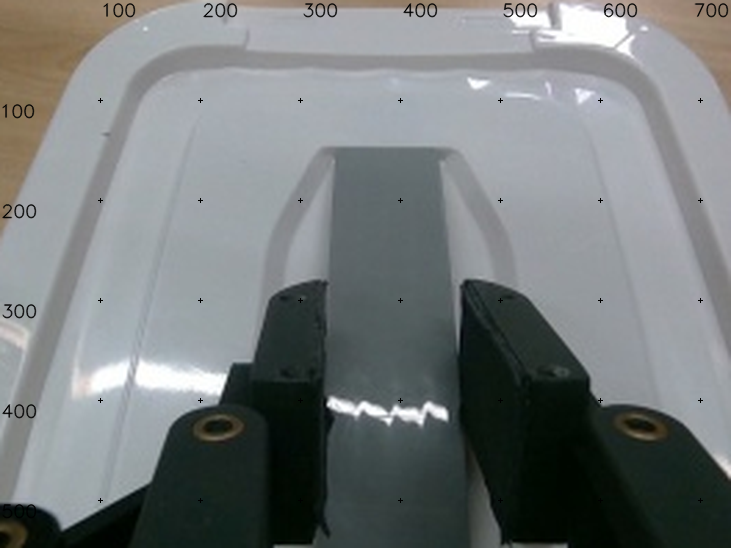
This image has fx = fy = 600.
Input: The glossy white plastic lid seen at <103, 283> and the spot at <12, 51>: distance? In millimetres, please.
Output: 111 millimetres
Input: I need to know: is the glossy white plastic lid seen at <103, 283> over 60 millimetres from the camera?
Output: Yes
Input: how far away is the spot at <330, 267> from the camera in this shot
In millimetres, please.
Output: 126 millimetres
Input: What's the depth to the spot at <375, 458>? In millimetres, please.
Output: 93 millimetres
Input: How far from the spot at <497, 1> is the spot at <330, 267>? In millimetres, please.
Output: 146 millimetres
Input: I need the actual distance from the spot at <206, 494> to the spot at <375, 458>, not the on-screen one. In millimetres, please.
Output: 39 millimetres
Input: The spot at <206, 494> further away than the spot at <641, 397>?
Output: No
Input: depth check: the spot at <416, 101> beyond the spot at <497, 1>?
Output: No
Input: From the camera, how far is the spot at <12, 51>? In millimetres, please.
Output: 203 millimetres
